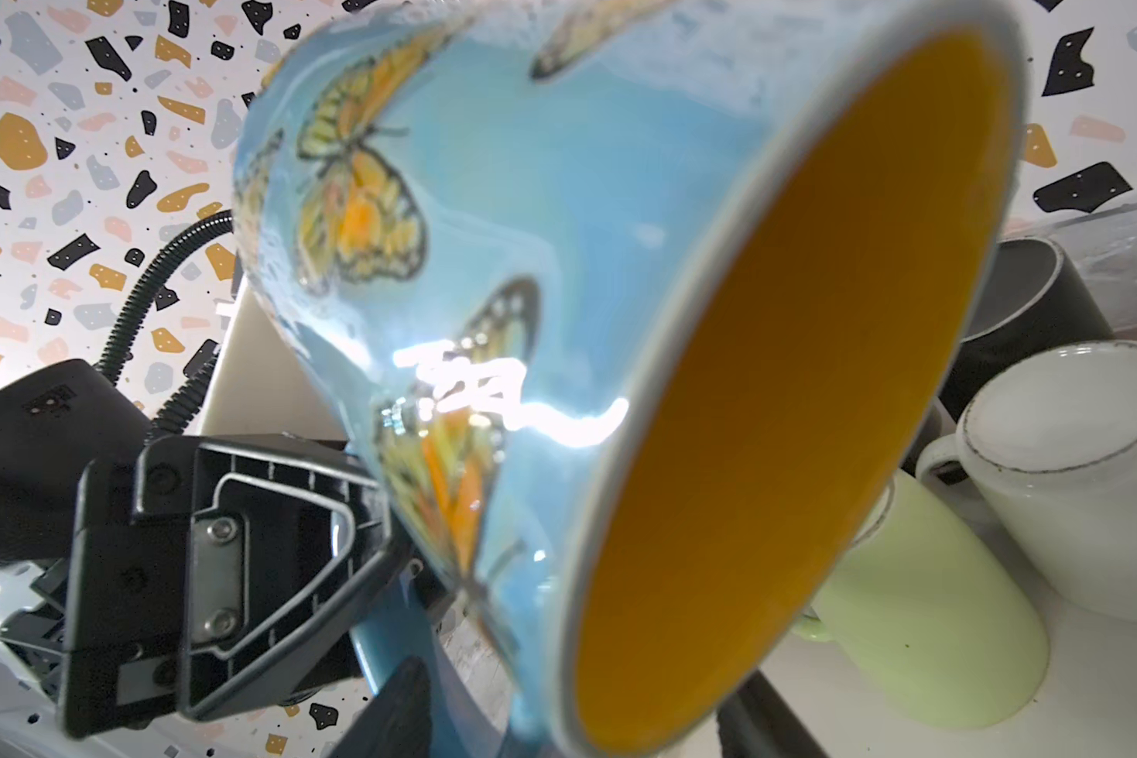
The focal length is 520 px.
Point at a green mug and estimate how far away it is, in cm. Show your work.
Pixel: (920, 604)
Edge pixels: (884, 693), (989, 550)
Span in pixels = sqrt((989 - 884)^2 + (693 - 550)^2) = 177 px
Actual span: about 7.7 cm
Depth = focal length * actual span / span in pixels = 520 * 7.7 / 177 = 22.6 cm
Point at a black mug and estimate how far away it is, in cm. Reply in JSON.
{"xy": [1039, 313], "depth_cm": 24.5}
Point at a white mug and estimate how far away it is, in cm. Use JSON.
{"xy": [1101, 445], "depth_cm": 19.4}
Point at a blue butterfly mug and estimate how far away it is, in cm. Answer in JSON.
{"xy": [615, 232], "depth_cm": 3.8}
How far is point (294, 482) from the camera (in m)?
0.13
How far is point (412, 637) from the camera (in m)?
0.11
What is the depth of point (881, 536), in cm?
21.4
